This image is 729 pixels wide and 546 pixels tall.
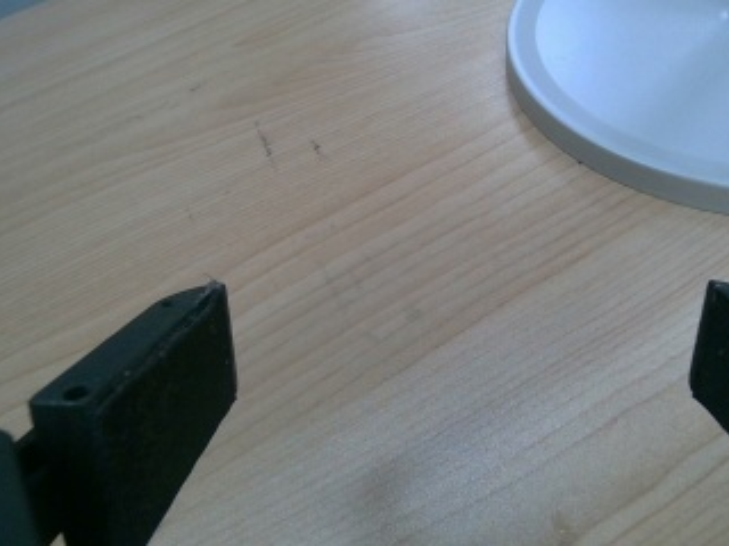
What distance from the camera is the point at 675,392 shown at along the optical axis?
0.424 ft

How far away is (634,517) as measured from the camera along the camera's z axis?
11.6 centimetres

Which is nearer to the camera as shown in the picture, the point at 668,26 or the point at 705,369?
the point at 705,369

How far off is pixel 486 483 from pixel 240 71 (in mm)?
242

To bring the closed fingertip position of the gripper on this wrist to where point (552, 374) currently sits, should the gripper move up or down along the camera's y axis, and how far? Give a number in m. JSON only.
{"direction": "down", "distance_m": 0.023}

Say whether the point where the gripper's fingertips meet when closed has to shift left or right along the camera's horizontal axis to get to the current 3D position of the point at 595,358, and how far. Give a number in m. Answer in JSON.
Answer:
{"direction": "right", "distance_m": 0.048}

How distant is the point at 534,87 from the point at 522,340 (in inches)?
4.32

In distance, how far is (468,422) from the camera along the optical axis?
0.140 metres

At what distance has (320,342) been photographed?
6.57 inches

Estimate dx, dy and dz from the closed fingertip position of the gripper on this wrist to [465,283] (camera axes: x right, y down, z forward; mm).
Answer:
(14, -3, 55)

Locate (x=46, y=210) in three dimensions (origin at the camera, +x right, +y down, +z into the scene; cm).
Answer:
(-14.8, -2.9, 24.3)

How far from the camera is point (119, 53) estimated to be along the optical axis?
1.043 ft

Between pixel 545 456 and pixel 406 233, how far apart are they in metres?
0.091

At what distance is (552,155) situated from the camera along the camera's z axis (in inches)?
7.40

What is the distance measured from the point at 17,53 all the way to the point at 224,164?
0.228 m

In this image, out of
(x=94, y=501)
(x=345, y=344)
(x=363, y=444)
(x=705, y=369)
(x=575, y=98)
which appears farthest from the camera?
(x=575, y=98)

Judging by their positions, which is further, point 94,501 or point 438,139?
point 438,139

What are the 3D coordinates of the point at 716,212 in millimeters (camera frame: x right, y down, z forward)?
(119, -20, 157)

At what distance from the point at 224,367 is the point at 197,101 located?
0.705 ft

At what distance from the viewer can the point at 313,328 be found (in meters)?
0.171

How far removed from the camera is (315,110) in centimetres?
24.0

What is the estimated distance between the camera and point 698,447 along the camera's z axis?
0.396ft

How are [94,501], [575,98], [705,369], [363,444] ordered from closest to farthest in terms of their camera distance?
[94,501], [705,369], [363,444], [575,98]

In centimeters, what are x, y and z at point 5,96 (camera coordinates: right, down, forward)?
(-21.7, -10.8, 31.7)

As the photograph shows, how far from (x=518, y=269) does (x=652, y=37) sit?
12.6 cm

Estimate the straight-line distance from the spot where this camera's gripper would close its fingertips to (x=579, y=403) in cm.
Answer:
5.6
